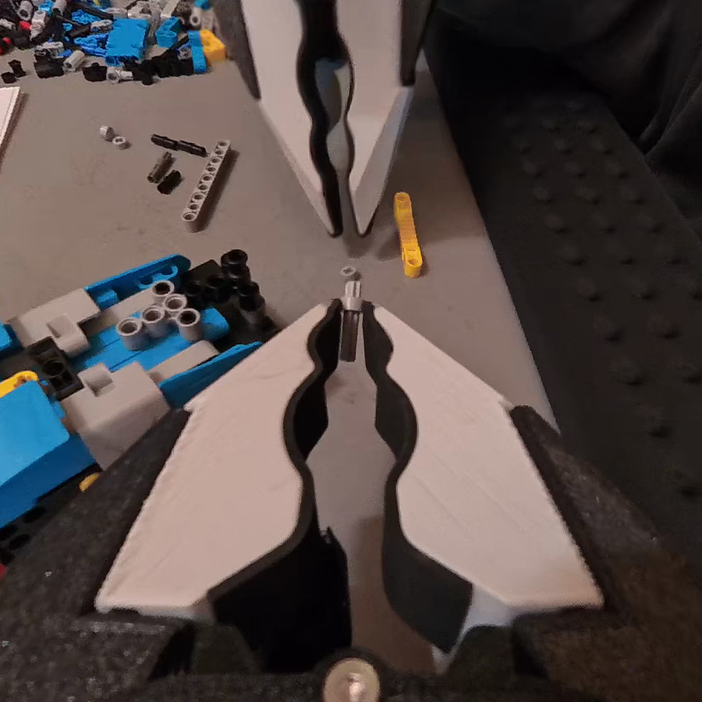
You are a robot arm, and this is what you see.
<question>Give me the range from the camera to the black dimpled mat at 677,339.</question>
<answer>20.7 cm</answer>
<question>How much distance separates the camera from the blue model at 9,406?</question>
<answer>13.7 cm</answer>
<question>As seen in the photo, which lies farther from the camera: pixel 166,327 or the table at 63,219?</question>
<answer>the table at 63,219</answer>
